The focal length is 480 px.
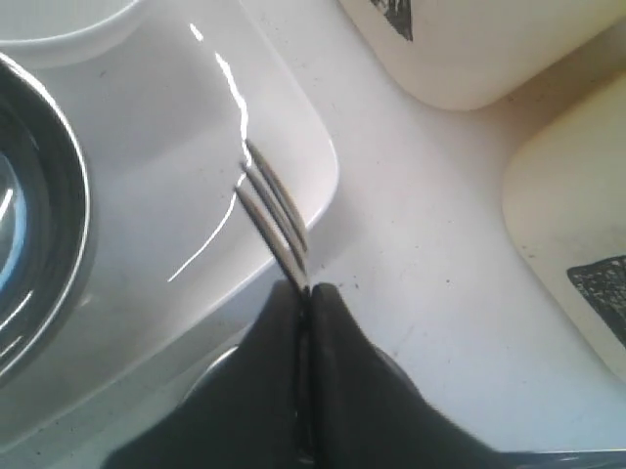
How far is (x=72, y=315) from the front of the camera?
0.645 ft

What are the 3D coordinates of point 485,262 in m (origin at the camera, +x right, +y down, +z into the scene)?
(0.088, 0.024, 0.247)

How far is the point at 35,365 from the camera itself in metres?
0.19

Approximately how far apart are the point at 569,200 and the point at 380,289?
0.09 meters

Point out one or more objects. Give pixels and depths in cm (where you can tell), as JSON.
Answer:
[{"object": "square white plate", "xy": [187, 137], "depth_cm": 23.1}, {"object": "steel bowl", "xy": [39, 245], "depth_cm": 15.0}, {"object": "triangle bin", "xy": [469, 50], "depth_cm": 20.4}, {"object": "metal fork", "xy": [275, 220]}]

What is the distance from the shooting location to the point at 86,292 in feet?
0.66

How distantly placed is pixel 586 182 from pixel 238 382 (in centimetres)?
17.1

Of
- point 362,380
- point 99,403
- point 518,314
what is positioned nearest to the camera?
point 362,380

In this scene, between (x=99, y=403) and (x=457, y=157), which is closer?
(x=99, y=403)

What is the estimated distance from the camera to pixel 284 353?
0.09 m

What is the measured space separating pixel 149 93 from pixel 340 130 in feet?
0.32

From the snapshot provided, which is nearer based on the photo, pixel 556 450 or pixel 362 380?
pixel 362 380

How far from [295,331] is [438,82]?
17.7 cm

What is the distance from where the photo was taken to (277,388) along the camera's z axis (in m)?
0.08

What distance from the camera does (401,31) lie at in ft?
0.73

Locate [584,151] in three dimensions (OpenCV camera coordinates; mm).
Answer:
(109, -25, 196)

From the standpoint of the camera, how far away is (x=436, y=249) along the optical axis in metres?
0.24

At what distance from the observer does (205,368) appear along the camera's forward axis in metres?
0.20
